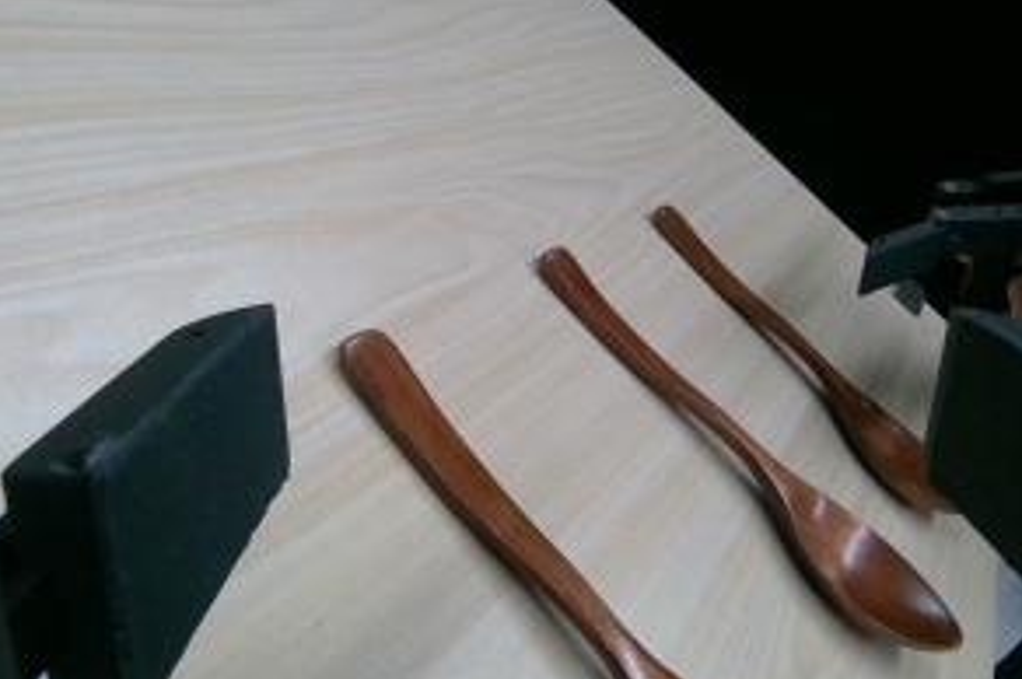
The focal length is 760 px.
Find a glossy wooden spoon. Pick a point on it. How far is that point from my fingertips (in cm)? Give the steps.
Where the fingertips would meet: at (603, 341), depth ≈ 11.4 cm
Glossy wooden spoon: at (880, 596), depth ≈ 24.1 cm
Ahead = object depth - fingertip depth = 24.1 - 11.4 = 12.7 cm
Right of the fingertips ≈ 9.9 cm
Down from the fingertips ≈ 9.0 cm
Total distance = sqrt(ahead^2 + right^2 + down^2) = sqrt(12.7^2 + 9.9^2 + 9.0^2) = 18.4 cm
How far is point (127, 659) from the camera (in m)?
0.06
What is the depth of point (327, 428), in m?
0.18
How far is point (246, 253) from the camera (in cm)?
20.8
